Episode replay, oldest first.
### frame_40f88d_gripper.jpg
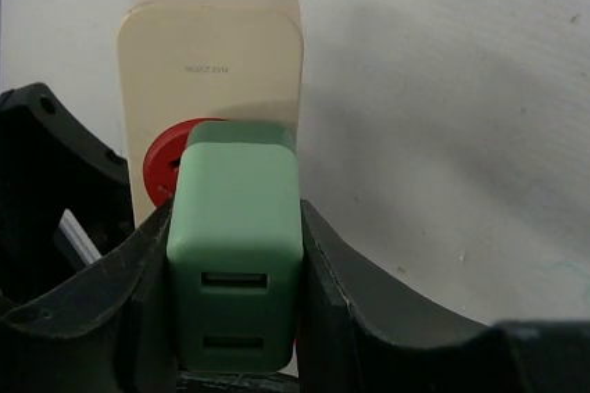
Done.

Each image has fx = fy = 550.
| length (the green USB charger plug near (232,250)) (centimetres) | 5.8 |
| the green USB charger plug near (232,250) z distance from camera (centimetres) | 10.7 |
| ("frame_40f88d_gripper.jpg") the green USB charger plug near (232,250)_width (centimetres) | 2.7 |
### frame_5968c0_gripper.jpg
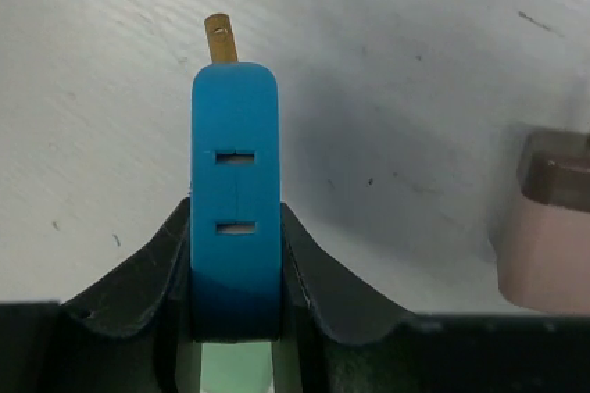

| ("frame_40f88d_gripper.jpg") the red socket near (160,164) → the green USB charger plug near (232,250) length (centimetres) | 4.6 |
